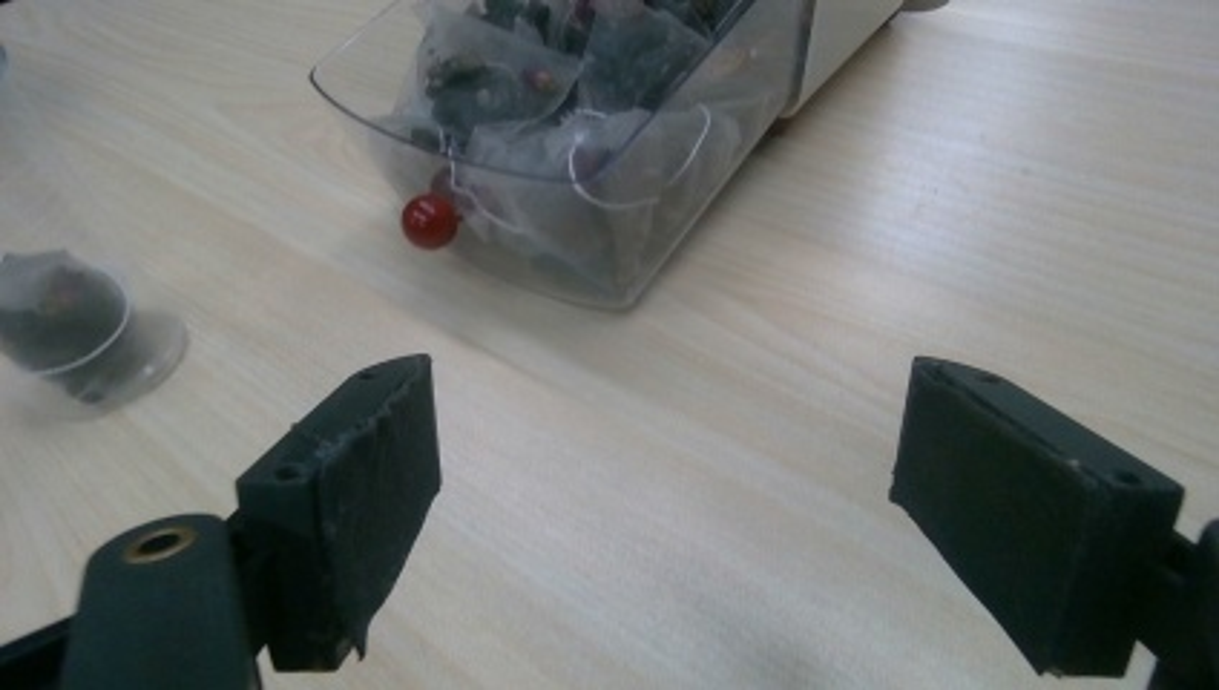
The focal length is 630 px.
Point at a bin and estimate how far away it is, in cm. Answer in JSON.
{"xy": [576, 130], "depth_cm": 17.8}
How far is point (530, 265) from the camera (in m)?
0.20
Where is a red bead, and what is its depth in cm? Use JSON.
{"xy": [429, 219], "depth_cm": 19.2}
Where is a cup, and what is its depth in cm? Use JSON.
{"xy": [67, 326], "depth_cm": 18.3}
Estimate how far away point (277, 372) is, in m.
0.20
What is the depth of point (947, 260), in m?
0.22
